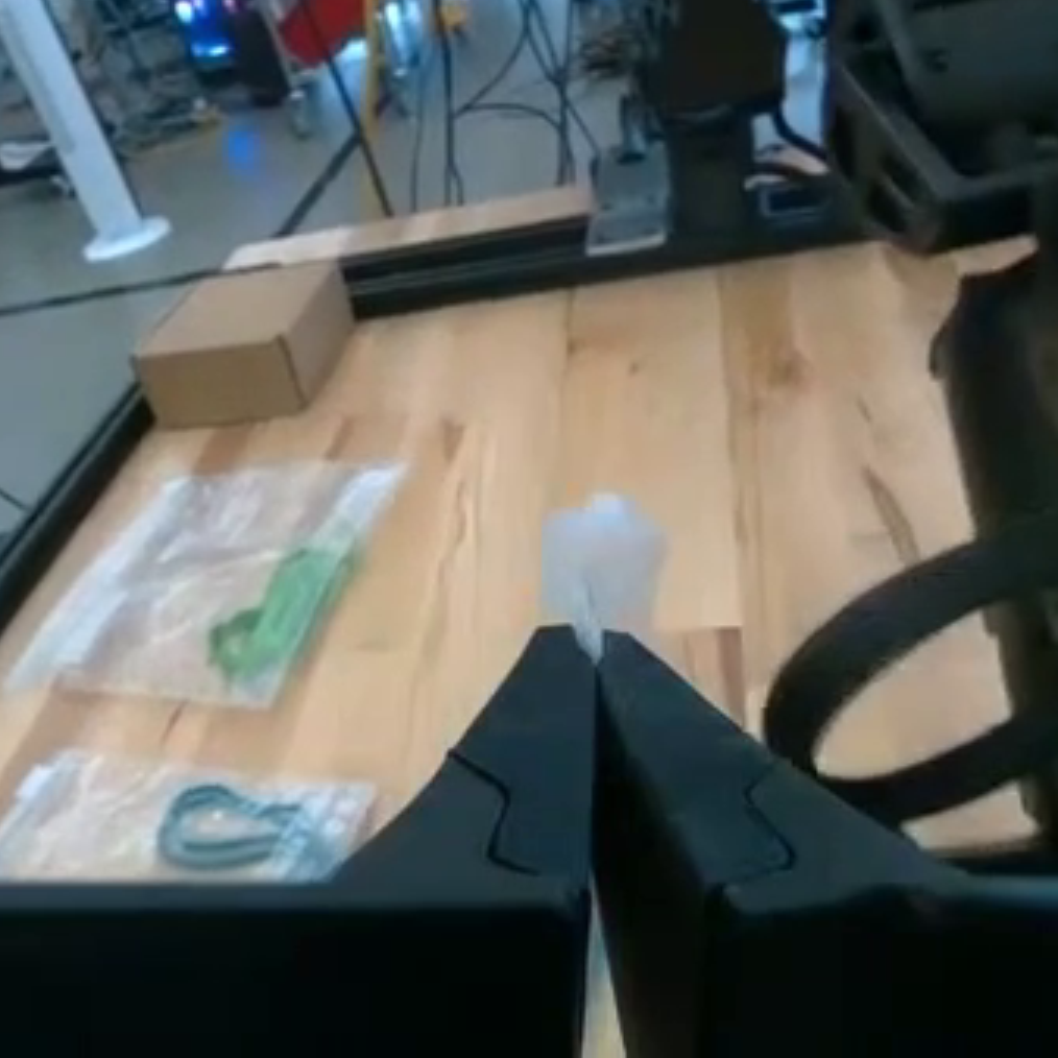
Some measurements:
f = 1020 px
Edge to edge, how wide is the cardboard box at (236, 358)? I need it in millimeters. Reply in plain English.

The true width of the cardboard box at (236, 358) is 134 millimeters.

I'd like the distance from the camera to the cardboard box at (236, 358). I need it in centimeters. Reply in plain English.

From the viewpoint of this photo, the cardboard box at (236, 358) is 60.1 centimeters away.

